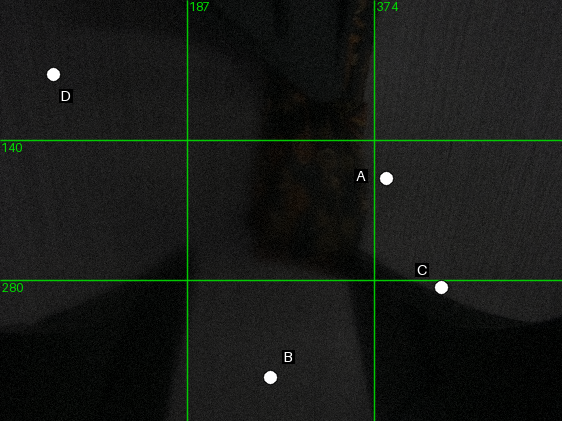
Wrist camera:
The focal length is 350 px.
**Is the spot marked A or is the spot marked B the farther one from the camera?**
The spot marked B

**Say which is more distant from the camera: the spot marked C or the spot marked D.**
The spot marked C

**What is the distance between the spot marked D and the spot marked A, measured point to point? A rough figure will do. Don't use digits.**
Sixteen centimetres

